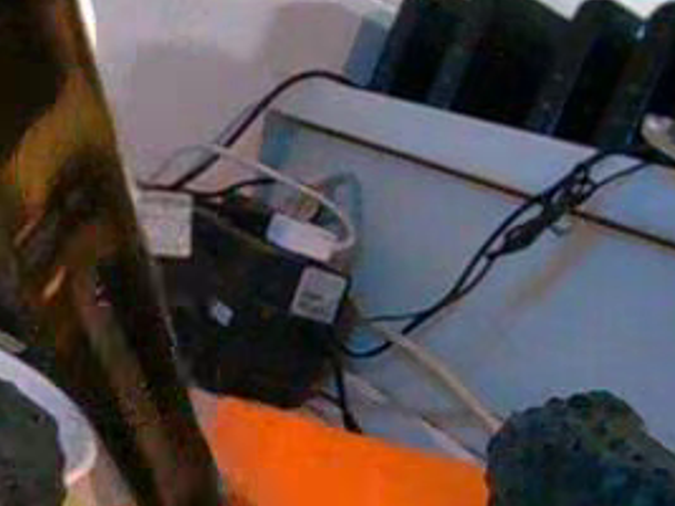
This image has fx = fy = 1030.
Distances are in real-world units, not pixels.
The estimated distance from the point at (87, 269) to the point at (342, 77) is 84.1 cm.
Measured from the camera, the point at (577, 297) is 60.3 cm away.
In this image, the depth of the point at (87, 269) is roughly 6.9 cm.
The point at (314, 294) is at a depth of 70.0 cm.
From the look of it, the point at (342, 77) is 89.6 cm from the camera.
Relative to the camera, the point at (633, 294) sits at a depth of 57.3 cm.
Measured from the camera, the point at (49, 317) is 6.7 cm away.
